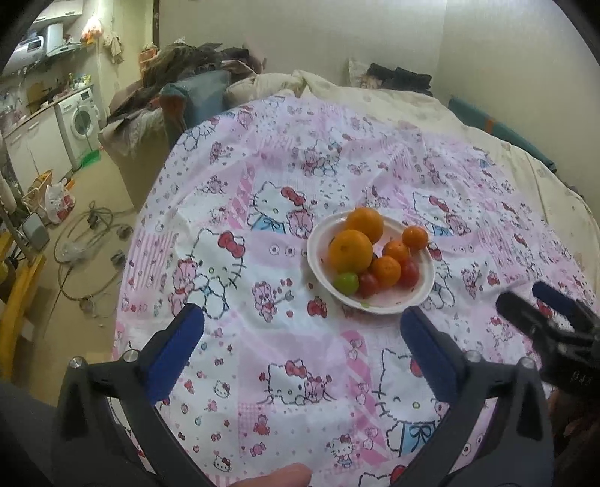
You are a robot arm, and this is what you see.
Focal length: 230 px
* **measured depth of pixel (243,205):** 0.372 meters.
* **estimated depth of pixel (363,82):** 1.252 meters.
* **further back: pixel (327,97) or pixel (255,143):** Pixel (327,97).
